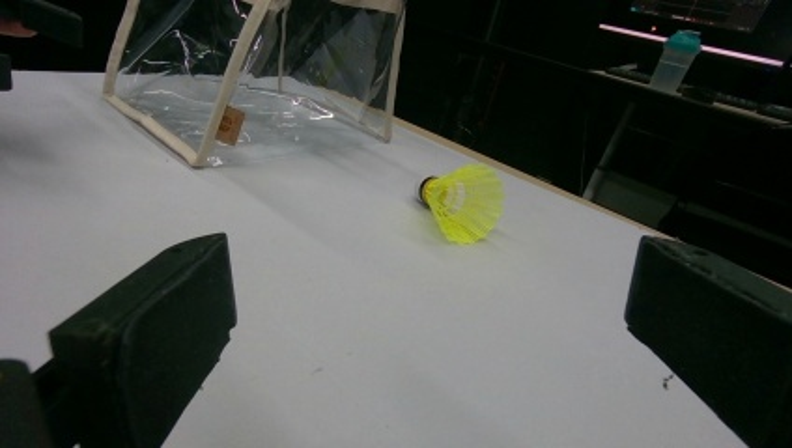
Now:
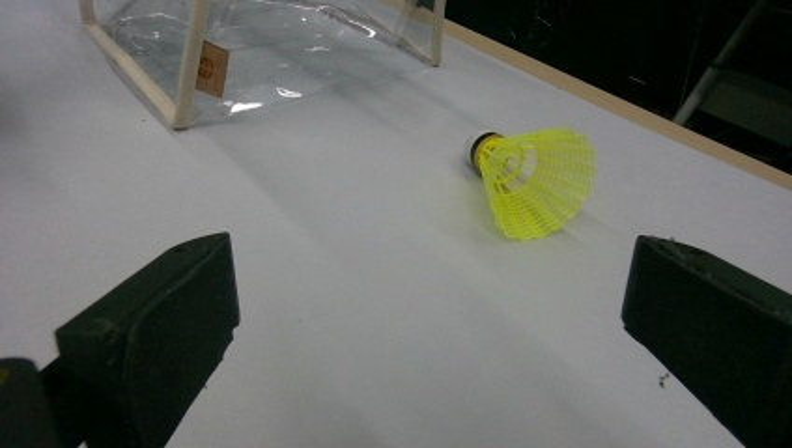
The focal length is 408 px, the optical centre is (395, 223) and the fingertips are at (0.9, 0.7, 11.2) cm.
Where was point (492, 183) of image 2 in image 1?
[436, 210]
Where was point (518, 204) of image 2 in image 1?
[454, 221]
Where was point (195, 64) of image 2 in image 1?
[218, 120]
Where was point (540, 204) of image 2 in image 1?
[469, 221]
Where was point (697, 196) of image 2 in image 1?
[575, 226]
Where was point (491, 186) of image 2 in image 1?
[435, 211]
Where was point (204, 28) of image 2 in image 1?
[229, 96]
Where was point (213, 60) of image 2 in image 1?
[232, 119]
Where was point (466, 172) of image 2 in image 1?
[416, 206]
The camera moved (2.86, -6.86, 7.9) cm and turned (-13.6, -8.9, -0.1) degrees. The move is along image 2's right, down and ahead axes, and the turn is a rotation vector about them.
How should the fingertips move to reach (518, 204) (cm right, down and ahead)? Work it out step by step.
Same point in image 1: (454, 221)
Lens distortion: small
Without the rotation = (454, 221) rotated by (13.6, 8.9, 0.1) degrees = (524, 120)
Disparity in y = 120 - 204 = -84 px
Pixels from centre = 120 - 223 = -103 px
Depth = (focal length × move down - pixels from centre × move ahead) / disparity = (408 × (-6.86) - (-103) × 7.9) / (-84) = (-2798.88 - (-813.7)) / (-84) = -1985.18 / (-84) = 23.6 cm
Right of the camera = (x - centre x) × depth / focal length = (518 - 395) × 23.6 / 408 = 7.1 cm
Down from the camera = (y - centre y) × depth / focal length = (204 - 223) × 23.6 / 408 = -1.1 cm
From the fingertips = (right, down, depth) - fingertips = (7.1, -1.1, 23.6) - (0.9, 0.7, 11.2) = (6.2, -1.8, 12.4) cm
Between the fingers? no
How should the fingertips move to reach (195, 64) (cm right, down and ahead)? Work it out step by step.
Same point in image 1: (218, 120)
Lens distortion: small
Without the rotation = (218, 120) rotated by (13.6, 8.9, 0.1) degrees = (277, 17)
Disparity in x = 277 - 195 = 82 px
Pixels from centre = 277 - 395 = -118 px
Depth = (focal length × move right - pixels from centre × move ahead) / disparity = (408 × 2.86 - (-118) × 7.9) / 82 = (1166.88 - (-932.2)) / 82 = 2099.08 / 82 = 25.6 cm
Right of the camera ≈ -12.7 cm
Down from the camera ≈ -10.1 cm
From the fingertips = (right, down, depth) - fingertips = (-12.7, -10.1, 25.6) - (0.9, 0.7, 11.2) = (-13.6, -10.8, 14.4) cm
Between the fingers? no
